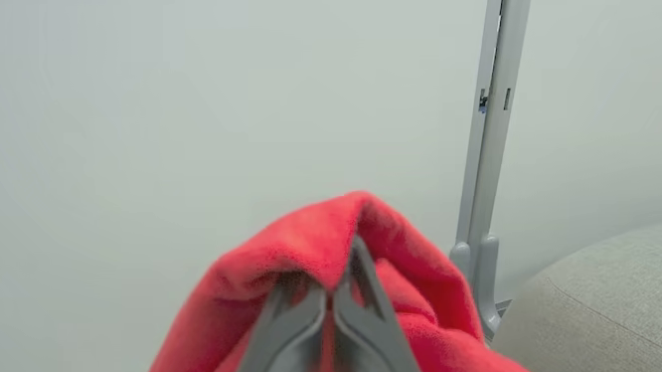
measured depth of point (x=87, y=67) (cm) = 49
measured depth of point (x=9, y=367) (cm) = 54
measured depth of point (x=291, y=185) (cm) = 65
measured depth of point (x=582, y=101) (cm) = 88
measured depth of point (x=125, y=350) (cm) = 61
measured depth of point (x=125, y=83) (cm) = 51
